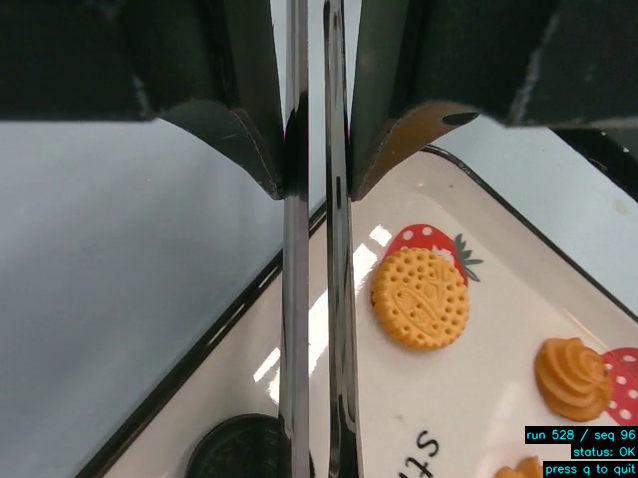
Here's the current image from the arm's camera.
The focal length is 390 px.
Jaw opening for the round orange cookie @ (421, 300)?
Approximately 4.8 cm.
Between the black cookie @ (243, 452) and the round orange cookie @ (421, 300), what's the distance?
approx 9.7 cm
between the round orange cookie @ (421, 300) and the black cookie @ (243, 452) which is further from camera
My answer is the round orange cookie.
